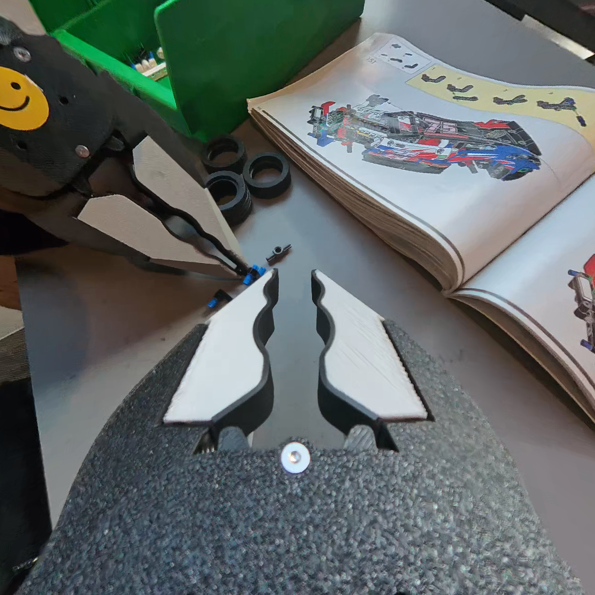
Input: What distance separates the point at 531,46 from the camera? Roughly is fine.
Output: 0.27 meters.
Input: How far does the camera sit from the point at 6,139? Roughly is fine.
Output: 0.12 meters.
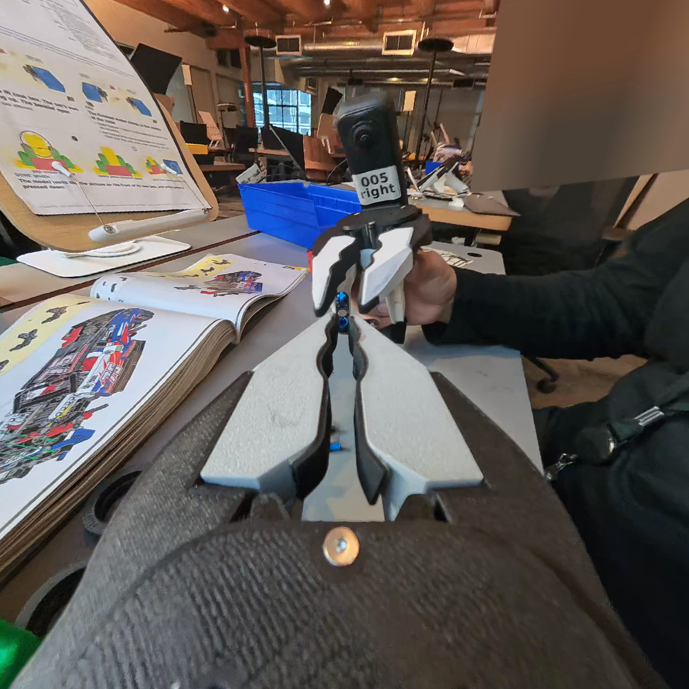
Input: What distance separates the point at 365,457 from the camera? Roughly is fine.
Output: 0.07 meters.
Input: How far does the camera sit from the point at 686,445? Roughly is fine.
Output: 0.18 meters.
